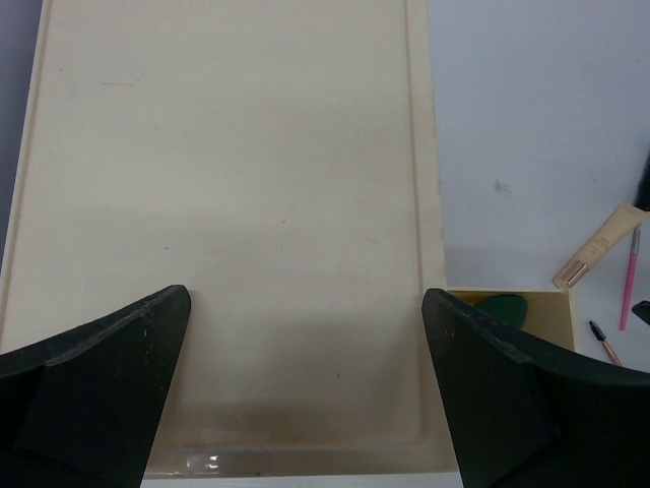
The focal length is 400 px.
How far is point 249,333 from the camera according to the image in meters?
0.144

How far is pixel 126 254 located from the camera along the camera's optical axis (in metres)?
0.147

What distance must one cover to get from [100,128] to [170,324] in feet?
0.285

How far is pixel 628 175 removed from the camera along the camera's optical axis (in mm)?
425

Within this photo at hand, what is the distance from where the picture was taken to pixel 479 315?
0.365 ft

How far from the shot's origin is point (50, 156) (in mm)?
154

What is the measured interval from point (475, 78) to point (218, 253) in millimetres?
406

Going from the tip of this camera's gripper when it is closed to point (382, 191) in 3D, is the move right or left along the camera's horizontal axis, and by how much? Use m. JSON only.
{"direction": "right", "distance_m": 0.030}

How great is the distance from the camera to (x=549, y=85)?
0.441 metres

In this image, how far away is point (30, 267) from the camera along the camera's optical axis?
0.473 feet

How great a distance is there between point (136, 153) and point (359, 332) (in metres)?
0.112

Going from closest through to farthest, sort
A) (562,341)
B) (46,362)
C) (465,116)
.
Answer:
(46,362) < (562,341) < (465,116)

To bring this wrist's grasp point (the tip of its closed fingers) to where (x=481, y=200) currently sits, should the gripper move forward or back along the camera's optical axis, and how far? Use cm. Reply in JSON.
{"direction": "forward", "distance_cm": 26.2}

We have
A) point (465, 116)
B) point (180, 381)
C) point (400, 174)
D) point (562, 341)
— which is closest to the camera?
point (180, 381)

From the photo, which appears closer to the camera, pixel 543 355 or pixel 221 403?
pixel 543 355

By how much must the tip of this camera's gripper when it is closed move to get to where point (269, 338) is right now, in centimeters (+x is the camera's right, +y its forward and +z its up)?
(-1.3, -0.5, -1.5)

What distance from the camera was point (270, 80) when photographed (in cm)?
16.5

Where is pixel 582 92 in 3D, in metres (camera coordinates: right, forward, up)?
(0.295, 0.442, 0.178)

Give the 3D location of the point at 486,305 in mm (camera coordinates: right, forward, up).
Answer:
(111, 265, -37)

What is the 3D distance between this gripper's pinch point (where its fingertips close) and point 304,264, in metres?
0.011

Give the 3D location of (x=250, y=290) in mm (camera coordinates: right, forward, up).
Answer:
(-26, 147, -15)

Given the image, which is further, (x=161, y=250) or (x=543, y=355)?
(x=161, y=250)

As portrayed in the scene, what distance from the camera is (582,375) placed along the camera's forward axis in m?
0.067

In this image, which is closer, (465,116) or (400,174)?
(400,174)

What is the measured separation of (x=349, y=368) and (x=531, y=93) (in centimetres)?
43.1

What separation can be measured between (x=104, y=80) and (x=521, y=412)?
184mm

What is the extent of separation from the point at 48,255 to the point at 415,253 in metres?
0.138
